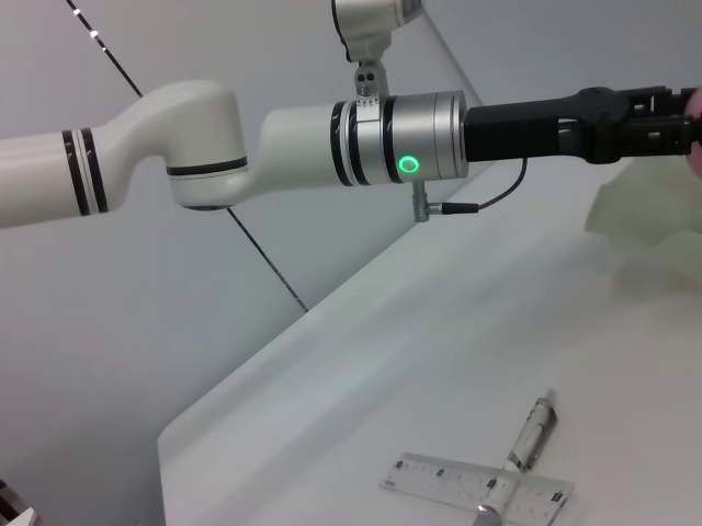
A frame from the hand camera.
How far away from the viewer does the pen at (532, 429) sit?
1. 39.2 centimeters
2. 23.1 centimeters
1
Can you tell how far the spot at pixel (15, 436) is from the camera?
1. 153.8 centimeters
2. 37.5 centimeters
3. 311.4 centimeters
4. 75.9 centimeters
4
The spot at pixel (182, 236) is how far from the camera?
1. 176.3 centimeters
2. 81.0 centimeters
2
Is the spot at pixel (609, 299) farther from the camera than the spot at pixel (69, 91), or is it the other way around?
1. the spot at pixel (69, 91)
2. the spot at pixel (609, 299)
1
